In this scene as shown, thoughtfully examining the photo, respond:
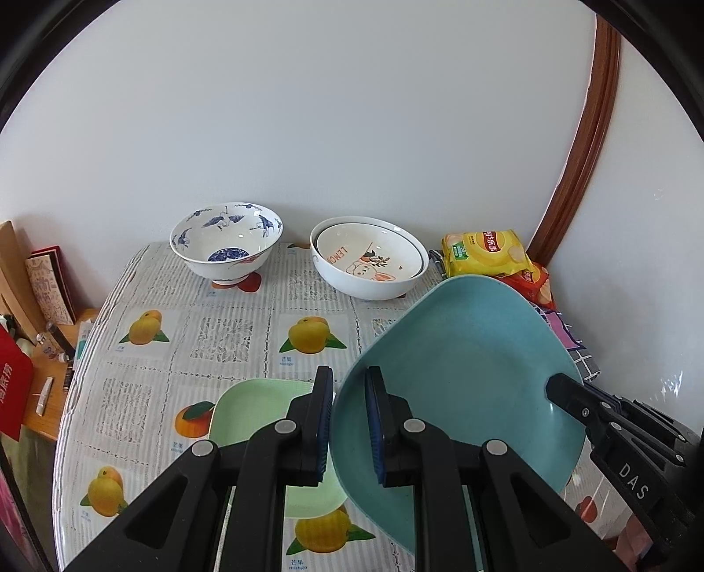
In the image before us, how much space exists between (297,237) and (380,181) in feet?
0.641

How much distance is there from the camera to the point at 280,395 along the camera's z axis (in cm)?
27.5

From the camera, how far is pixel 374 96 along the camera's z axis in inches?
14.03

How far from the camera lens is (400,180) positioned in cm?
47.5

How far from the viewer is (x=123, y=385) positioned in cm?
24.5

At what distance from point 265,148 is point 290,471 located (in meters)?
0.473

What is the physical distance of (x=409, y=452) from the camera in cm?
7.1

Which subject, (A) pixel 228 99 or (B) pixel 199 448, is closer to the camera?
(B) pixel 199 448

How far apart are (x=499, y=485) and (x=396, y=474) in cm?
2.9

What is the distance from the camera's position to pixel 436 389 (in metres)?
0.138

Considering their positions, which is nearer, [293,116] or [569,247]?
[293,116]

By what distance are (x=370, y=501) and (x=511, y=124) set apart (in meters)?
0.650

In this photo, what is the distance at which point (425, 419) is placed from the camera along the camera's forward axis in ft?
0.428

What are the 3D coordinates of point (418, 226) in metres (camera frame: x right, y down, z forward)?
(0.152, -0.171, 0.551)

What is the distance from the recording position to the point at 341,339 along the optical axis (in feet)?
1.203

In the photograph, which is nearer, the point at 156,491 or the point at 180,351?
the point at 156,491

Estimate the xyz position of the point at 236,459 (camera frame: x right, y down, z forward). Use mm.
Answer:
(-33, 46, 67)
